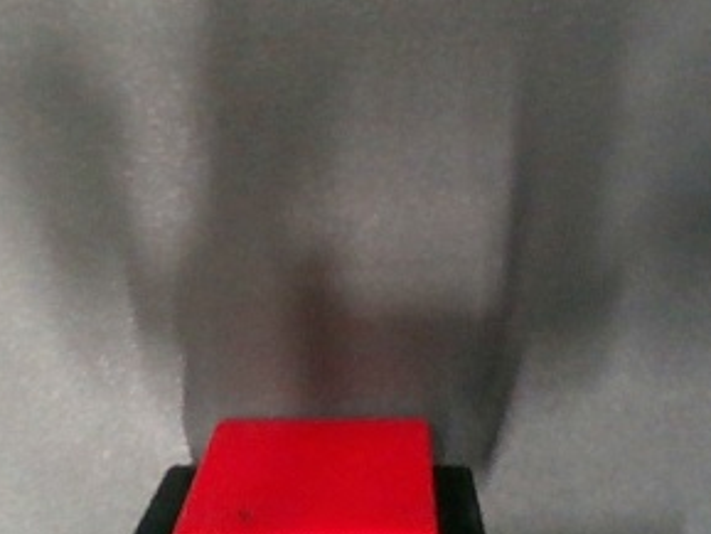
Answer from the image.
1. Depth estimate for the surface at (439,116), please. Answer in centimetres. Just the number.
13
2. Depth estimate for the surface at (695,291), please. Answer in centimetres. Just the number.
14
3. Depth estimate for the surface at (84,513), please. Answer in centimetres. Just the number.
16
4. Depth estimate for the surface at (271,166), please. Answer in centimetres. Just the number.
13
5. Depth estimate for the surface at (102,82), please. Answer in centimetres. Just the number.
13
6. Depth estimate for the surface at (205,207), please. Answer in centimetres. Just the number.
14
